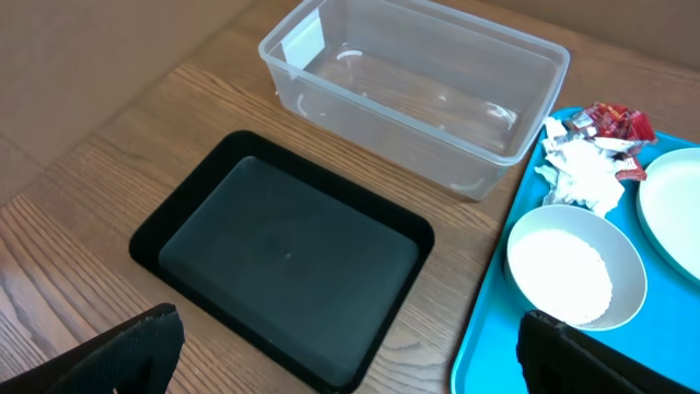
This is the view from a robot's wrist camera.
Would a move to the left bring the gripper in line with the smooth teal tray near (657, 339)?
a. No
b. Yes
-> a
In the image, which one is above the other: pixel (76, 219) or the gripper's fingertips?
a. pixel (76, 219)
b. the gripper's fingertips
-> a
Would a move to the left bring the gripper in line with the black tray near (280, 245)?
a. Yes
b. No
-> a
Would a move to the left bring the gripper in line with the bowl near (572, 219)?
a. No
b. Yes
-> a
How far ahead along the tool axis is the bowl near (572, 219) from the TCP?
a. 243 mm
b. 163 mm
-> a
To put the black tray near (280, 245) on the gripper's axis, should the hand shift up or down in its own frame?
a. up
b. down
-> b
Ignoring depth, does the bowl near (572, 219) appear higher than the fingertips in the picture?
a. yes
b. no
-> a
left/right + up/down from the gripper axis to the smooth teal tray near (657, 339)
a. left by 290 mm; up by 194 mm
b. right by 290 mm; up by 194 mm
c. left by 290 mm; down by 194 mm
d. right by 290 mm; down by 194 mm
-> d
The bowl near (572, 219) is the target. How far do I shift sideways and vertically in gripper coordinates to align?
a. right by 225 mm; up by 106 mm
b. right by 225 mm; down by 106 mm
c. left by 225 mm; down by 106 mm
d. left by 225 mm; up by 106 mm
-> b
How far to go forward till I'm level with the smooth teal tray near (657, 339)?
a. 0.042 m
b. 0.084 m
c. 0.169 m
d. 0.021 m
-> c
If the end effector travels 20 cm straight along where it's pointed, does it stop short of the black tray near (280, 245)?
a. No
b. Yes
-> b
